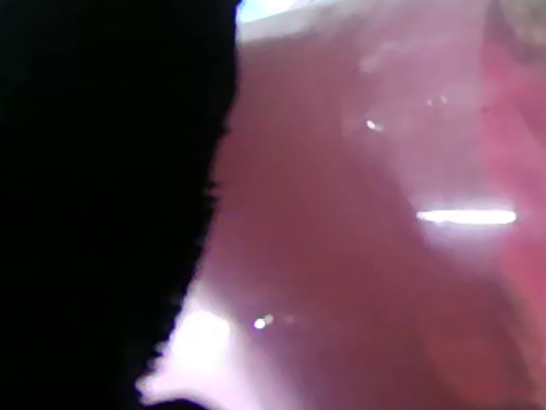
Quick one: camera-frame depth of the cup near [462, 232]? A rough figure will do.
approx. 3 inches

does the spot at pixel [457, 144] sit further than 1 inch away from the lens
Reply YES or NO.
YES

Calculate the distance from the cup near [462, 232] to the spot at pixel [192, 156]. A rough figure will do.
approx. 1 inch

